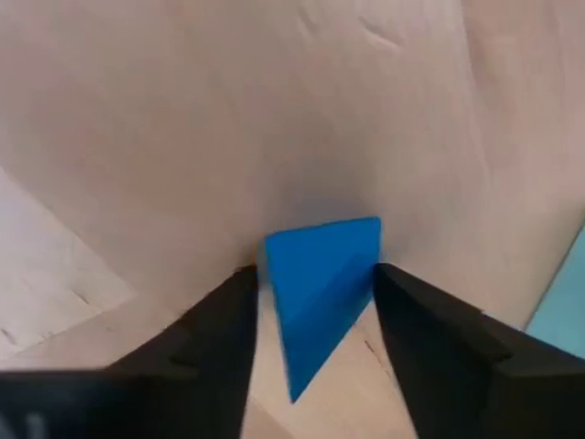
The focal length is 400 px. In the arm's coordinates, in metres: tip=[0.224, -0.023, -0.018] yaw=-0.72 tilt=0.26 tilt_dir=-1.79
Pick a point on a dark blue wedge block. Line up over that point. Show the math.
Dark blue wedge block: pixel (320, 285)
Where the gripper would land: (319, 281)
Error right in the picture ~ -0.003 m
Error up in the picture ~ 0.011 m
Picture right, in the arm's axes = (cos(yaw), sin(yaw)) = (cos(-0.72), sin(-0.72)) = (0.752, -0.659)
Picture up, in the arm's axes = (-sin(yaw), cos(yaw)) = (0.659, 0.752)
Move = error right * picture right + error up * picture up = -0.003 * (0.752, -0.659) + 0.011 * (0.659, 0.752) = (0.005, 0.010) m
New position = tip + move = (0.224, -0.023) + (0.005, 0.010) = (0.229, -0.013) m
Length of the move = sqrt(0.005**2 + 0.010**2) = 0.011 m
Already lined up (within 0.02 m)? 0.011 < 0.02, so yes
